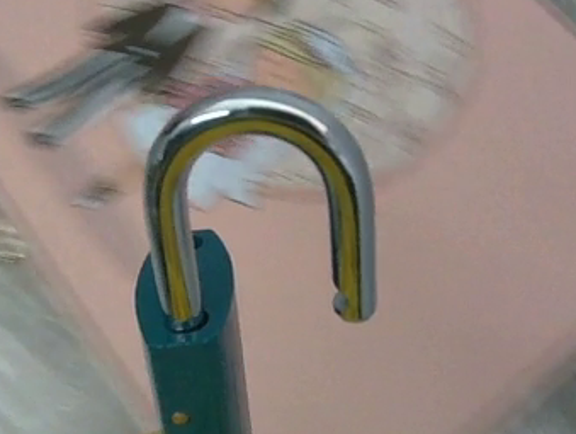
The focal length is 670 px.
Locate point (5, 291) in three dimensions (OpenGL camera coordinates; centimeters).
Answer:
(-11.0, -2.9, -24.7)

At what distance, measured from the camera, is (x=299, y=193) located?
0.613ft

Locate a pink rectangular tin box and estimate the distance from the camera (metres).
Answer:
(573, 210), 0.197 metres

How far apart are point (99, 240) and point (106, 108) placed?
40mm

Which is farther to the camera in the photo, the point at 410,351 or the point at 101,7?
the point at 101,7

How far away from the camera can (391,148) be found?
0.196 metres

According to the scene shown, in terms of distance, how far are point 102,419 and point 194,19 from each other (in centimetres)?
14.5

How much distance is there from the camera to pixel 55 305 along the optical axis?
0.248 metres

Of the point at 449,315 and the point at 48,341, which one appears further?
the point at 48,341

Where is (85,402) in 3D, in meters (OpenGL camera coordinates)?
(-0.075, -0.069, -0.237)

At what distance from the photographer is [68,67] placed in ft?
0.626

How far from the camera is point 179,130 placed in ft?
0.200

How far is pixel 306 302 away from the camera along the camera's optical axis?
176 mm

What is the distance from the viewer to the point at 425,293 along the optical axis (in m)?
0.182

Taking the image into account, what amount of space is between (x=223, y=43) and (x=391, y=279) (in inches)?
3.38

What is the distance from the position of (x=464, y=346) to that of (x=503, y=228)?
3.6 centimetres

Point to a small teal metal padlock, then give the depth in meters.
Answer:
(196, 371), 0.071 meters

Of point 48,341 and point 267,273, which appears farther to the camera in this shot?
point 48,341

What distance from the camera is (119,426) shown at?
0.236m
